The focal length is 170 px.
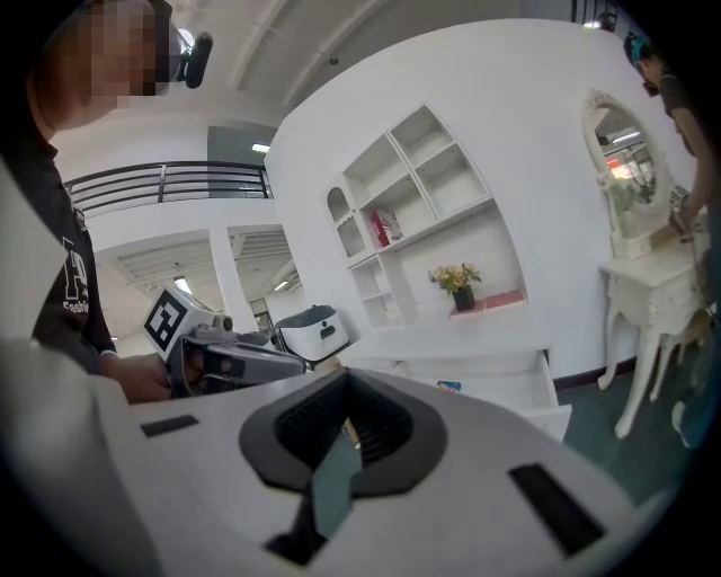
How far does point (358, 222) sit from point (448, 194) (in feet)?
1.961

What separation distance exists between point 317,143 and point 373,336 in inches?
74.95

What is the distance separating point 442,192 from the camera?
0.907 m

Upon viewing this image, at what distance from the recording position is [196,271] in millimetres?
2619

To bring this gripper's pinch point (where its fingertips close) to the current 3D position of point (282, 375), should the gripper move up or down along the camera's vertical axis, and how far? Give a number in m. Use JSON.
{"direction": "down", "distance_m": 0.039}

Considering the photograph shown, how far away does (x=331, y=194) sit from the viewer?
1193 millimetres

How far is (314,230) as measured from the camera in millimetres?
1764

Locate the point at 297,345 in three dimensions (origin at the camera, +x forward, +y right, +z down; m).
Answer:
(1.310, -0.452, 0.467)

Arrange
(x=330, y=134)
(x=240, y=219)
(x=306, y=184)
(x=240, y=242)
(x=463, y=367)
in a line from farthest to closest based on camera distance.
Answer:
(x=240, y=242) > (x=240, y=219) > (x=306, y=184) > (x=330, y=134) > (x=463, y=367)

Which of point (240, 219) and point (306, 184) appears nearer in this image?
point (306, 184)

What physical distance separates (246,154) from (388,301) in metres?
5.007

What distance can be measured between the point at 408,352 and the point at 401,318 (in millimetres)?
356

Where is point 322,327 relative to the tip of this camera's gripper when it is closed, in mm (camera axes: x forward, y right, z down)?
(1300, -255, 280)

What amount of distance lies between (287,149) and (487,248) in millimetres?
2445

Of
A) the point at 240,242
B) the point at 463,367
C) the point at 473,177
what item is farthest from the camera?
the point at 240,242

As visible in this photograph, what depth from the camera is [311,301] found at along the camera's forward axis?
2.164 meters

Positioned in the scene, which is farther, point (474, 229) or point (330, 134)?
point (330, 134)

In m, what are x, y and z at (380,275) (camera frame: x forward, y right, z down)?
(1.373, 0.216, -0.102)

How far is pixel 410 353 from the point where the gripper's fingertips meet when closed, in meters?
0.679

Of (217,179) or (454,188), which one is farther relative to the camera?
(217,179)

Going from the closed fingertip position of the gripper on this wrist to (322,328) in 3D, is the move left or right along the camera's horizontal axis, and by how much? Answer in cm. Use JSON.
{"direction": "left", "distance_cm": 25.4}

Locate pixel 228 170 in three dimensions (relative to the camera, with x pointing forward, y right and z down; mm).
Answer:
(2024, -2000, -1873)

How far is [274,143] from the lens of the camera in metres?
1.956

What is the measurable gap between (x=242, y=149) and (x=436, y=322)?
550.3 centimetres

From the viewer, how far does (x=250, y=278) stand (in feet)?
14.537

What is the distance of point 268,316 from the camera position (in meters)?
7.085

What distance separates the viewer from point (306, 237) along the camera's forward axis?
189.4 centimetres
